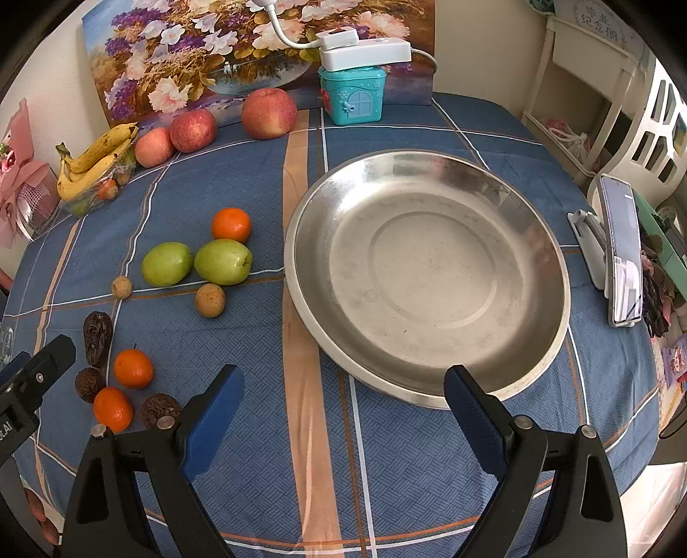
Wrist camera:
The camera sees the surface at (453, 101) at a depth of 359 millimeters.
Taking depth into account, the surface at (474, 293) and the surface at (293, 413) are 162 millimeters apart.
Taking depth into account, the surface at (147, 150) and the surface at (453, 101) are 531 millimeters apart.
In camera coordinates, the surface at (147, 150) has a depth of 277 millimeters.
